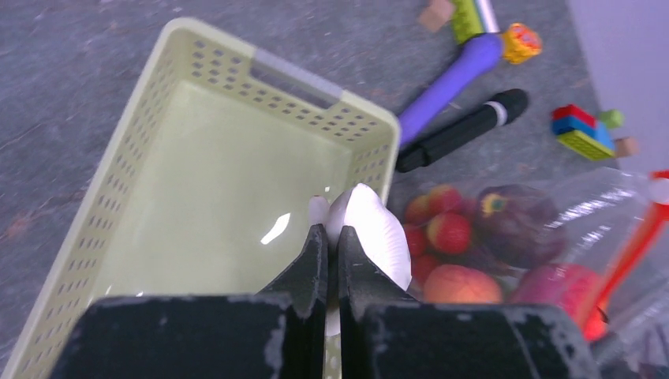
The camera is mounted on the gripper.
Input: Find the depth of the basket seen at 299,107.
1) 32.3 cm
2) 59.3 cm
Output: 1
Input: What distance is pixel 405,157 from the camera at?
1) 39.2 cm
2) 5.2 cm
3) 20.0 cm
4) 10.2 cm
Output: 1
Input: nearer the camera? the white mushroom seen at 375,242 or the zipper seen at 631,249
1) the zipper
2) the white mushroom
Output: 2
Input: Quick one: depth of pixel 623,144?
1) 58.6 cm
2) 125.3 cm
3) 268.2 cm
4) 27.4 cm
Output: 1
